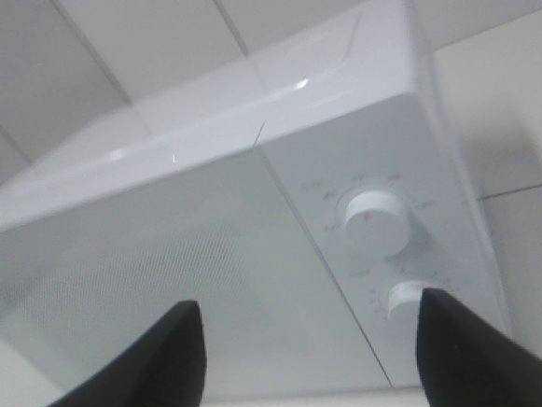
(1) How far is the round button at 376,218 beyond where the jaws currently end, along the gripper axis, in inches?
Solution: 5.1 inches
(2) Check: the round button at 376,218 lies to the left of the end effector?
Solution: no
